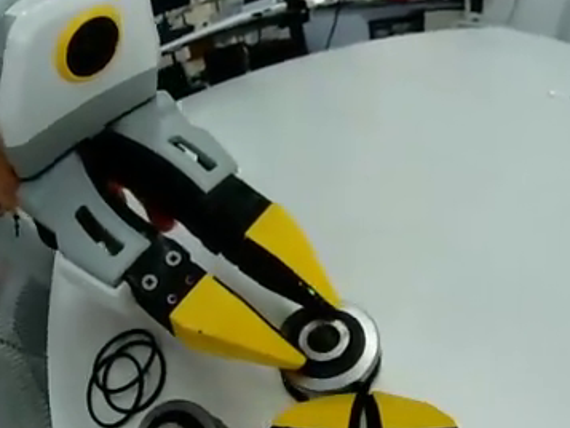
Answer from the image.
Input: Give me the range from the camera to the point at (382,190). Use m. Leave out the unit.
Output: 0.219
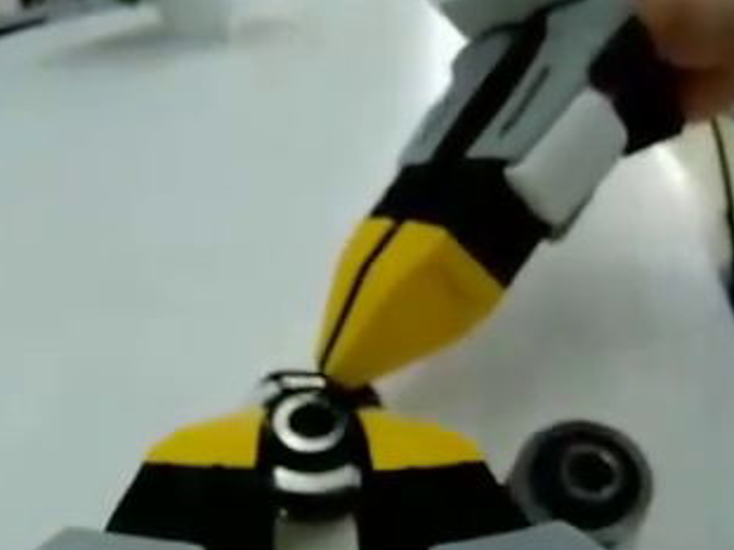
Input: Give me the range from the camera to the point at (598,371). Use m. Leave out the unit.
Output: 0.175
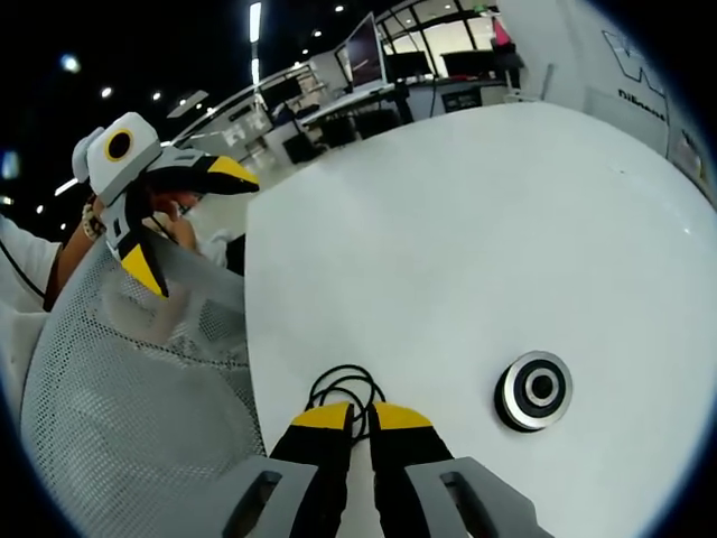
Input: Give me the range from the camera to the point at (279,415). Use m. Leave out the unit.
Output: 0.141
